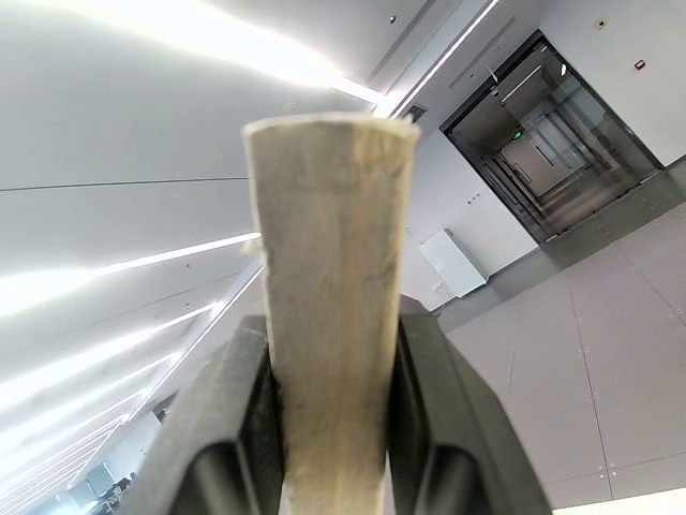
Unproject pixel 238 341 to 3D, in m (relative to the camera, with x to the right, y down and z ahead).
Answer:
(-0.022, 0.014, 0.069)

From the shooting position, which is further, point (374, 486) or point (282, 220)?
point (374, 486)

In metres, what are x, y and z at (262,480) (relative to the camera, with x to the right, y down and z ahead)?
(-0.015, 0.038, 0.061)

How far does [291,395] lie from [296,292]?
22 millimetres

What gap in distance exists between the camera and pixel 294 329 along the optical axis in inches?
2.45

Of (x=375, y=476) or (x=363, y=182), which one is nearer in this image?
(x=363, y=182)

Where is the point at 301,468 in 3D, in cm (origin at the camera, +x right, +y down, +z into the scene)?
(-0.9, 4.3, 7.4)

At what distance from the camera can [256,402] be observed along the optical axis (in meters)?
0.06

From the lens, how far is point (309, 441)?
71 mm

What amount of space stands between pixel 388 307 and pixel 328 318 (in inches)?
0.46

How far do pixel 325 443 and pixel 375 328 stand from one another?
0.03 metres

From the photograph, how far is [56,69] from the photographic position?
4.544 ft

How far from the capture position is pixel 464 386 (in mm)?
59

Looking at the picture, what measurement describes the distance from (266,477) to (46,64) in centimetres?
201.5

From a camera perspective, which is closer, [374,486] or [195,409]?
[195,409]

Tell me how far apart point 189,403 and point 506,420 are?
0.06 meters

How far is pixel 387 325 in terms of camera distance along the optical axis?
0.206ft

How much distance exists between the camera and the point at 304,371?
65mm

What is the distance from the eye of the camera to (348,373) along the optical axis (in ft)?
0.21

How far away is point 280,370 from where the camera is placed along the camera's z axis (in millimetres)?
65
